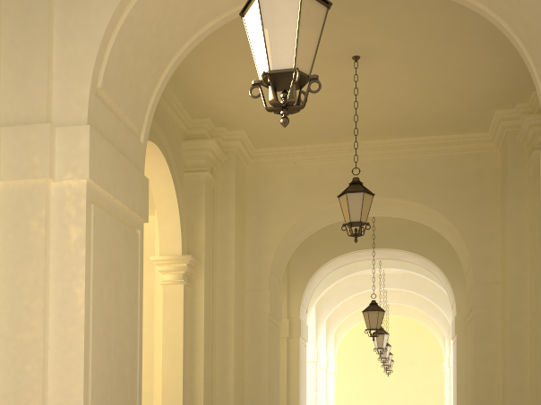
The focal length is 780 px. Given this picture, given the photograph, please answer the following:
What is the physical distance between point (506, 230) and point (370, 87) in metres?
3.28

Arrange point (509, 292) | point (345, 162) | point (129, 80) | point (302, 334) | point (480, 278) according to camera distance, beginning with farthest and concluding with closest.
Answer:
point (302, 334) → point (345, 162) → point (480, 278) → point (509, 292) → point (129, 80)

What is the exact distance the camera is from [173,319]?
1245 cm

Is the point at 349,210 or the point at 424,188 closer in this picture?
the point at 349,210

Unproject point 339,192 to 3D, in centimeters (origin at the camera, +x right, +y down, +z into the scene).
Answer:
(123, -15, 1473)

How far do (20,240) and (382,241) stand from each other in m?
13.6

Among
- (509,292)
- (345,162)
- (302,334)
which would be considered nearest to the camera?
(509,292)

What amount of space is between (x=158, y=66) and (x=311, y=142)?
7304 mm

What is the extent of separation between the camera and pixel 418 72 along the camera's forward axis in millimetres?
11998

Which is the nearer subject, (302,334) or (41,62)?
(41,62)

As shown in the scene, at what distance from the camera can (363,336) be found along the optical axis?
132 ft

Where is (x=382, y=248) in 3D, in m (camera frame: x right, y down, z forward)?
(2.64, 1.10, 18.89)

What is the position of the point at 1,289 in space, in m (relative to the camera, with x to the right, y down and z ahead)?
(-2.11, 0.66, 6.06)

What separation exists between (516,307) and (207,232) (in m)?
5.13

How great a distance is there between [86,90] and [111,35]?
1.83ft

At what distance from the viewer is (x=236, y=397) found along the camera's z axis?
522 inches

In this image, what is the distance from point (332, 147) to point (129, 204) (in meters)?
8.06

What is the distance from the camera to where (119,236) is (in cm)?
691

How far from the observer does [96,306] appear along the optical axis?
6.25 m

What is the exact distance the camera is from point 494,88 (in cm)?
1257

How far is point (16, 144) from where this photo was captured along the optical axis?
20.7ft

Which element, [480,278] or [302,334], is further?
[302,334]

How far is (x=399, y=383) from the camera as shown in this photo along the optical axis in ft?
129
